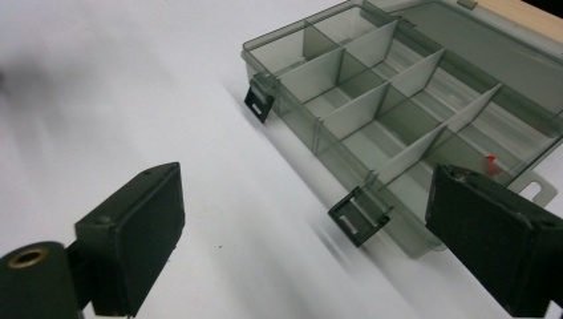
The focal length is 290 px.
Comparing how far pixel [387, 230] and pixel [356, 89] are from the camera, the nearer is pixel [387, 230].
Along the camera's viewing axis, pixel [186, 71] is 0.27 m out.
Between pixel [53, 48] and pixel [397, 164], the one closer to the camera is pixel [397, 164].
In camera coordinates, pixel [368, 29] has a depth of 0.28 m.
